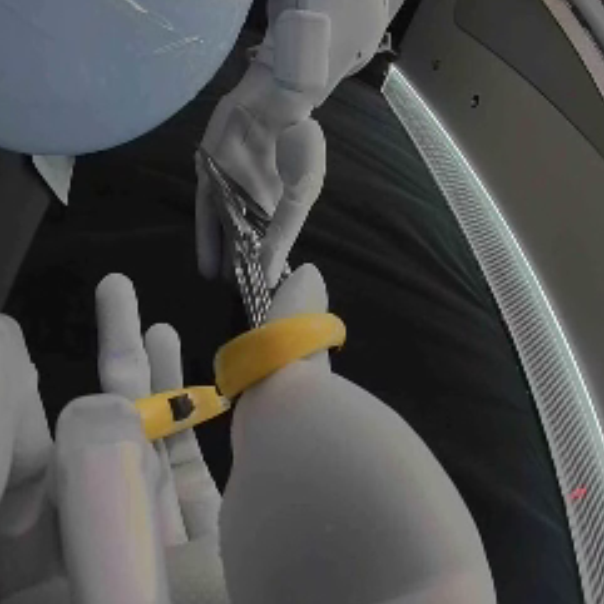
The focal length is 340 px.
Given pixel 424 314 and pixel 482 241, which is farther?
pixel 482 241

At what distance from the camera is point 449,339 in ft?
3.884

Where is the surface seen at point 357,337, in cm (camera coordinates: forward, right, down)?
(94.7, 15.5, 7.6)

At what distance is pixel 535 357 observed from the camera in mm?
1304

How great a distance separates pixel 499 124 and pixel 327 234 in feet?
4.125

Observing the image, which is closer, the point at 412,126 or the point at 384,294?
the point at 384,294

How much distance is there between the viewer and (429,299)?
4.080ft

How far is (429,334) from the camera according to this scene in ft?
3.726

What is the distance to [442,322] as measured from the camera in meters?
1.217

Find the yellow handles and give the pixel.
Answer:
[244,367]

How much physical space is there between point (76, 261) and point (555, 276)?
174.5cm

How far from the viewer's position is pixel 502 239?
153.7 centimetres

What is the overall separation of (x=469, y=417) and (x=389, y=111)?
6.142 feet

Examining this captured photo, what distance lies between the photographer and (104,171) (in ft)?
2.718

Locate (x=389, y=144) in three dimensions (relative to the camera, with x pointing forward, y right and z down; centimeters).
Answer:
(190.4, 51.4, -74.0)

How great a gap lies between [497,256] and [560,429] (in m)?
0.712

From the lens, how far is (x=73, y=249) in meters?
0.670
